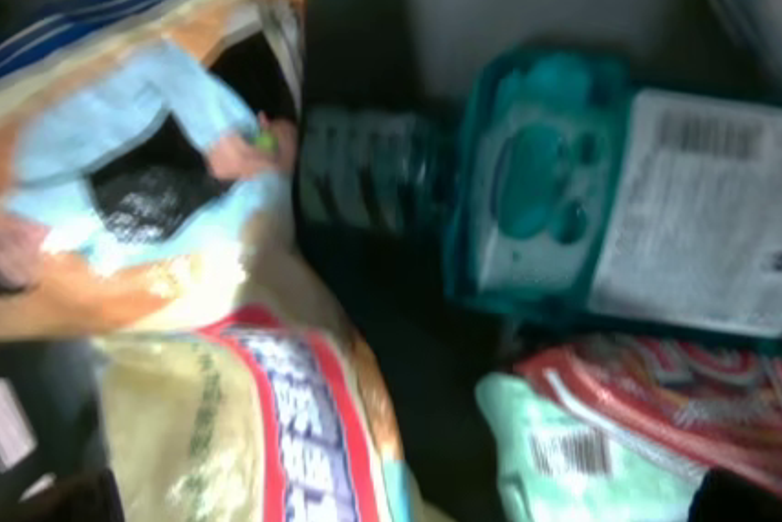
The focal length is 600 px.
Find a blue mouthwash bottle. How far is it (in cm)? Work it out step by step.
Position in the image: (634, 207)
Endpoints: (619, 328), (657, 87)
Size in the image = √((657 − 619)² + (328 − 87)²) = 244 px
True size ≈ 6.3 cm
Depth = focal length × true size / size in the image = 600 × 6.3 / 244 = 15.5 cm
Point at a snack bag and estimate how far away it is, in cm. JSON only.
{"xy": [52, 123], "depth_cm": 11.3}
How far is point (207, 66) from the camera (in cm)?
11.4
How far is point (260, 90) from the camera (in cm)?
11.6
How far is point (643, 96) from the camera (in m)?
0.145
